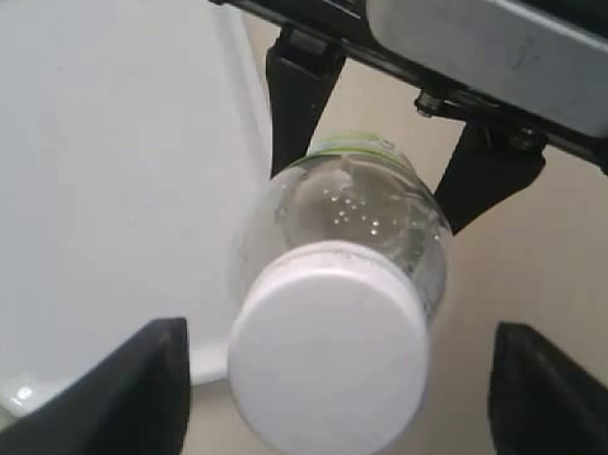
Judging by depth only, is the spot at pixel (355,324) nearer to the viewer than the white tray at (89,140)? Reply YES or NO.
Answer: YES
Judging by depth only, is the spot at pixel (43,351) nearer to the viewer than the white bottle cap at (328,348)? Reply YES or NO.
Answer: NO
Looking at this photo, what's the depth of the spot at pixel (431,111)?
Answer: 21 centimeters
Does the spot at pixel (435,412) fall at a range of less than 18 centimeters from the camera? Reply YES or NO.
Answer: NO
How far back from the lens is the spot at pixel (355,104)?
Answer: 35 centimeters
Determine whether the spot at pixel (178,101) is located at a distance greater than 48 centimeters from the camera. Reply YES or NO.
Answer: NO
